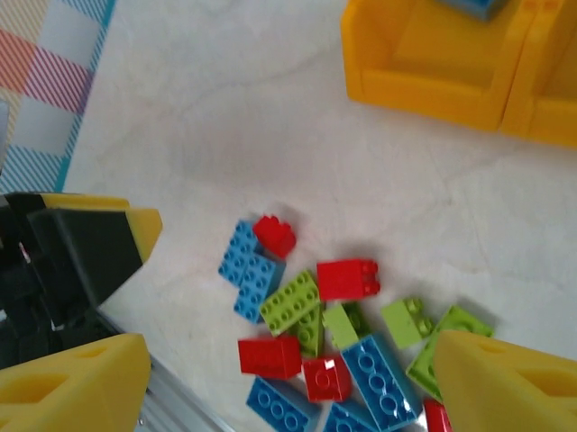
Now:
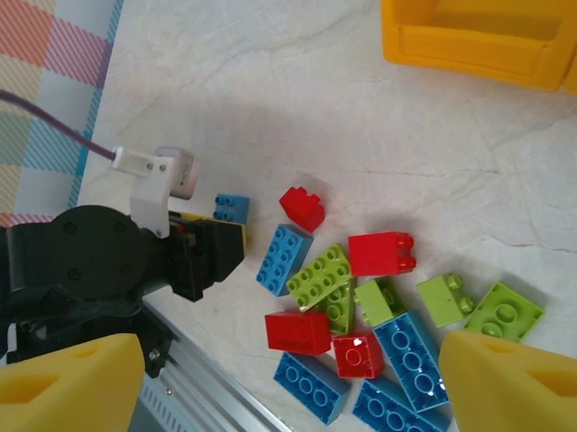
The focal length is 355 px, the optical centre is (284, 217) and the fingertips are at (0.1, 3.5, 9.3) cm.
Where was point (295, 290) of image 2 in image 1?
[267, 314]
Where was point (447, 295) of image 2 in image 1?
[407, 318]
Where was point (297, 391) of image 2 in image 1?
[269, 416]
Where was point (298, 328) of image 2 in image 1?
[270, 352]
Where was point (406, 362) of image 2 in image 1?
[371, 384]
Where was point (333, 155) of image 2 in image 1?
[303, 185]
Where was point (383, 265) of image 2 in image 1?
[349, 290]
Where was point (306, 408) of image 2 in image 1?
out of view
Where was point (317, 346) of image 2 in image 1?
[288, 370]
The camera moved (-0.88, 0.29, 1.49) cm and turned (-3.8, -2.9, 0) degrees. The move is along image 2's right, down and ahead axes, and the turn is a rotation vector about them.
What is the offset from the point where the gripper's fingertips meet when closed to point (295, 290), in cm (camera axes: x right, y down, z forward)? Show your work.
Same point in image 1: (267, 314)
Lens distortion: small
Corrected for the turn = (267, 314) rotated by (3.8, 2.9, 0) degrees = (285, 289)
Shift in x = 285 - 295 = -10 px
Pixels from centre = 285 - 284 = 1 px
Depth = (focal length * move right - pixels from centre * move ahead) / shift = (355 * (-0.88) - 1 * 1.49) / (-10) = (-312.4 - 1.49) / (-10) = -313.89 / (-10) = 31.4 cm
Right of the camera = (x - centre x) * depth / focal length = (295 - 284) * 31.4 / 355 = 1.0 cm
Down from the camera = (y - centre y) * depth / focal length = (290 - 217) * 31.4 / 355 = 6.5 cm
From the fingertips = (right, down, depth) - fingertips = (1.0, 6.5, 31.4) - (0.1, 3.5, 9.3) = (0.9, 3.0, 22.1) cm
Between the fingers? no
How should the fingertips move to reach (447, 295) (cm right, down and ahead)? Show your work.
Same point in image 1: (407, 318)
Lens distortion: small
Corrected for the turn = (407, 318) rotated by (3.8, 2.9, 0) degrees = (425, 295)
Shift in x = 425 - 447 = -22 px
Pixels from centre = 425 - 284 = 141 px
Depth = (focal length * move right - pixels from centre * move ahead) / shift = (355 * (-0.88) - 141 * 1.49) / (-22) = (-312.4 - 210.09) / (-22) = -522.49 / (-22) = 23.7 cm
Right of the camera: about 11.0 cm
Down from the camera: about 5.3 cm
From the fingertips = (right, down, depth) - fingertips = (11.0, 5.3, 23.7) - (0.1, 3.5, 9.3) = (10.9, 1.8, 14.4) cm
Between the fingers? no
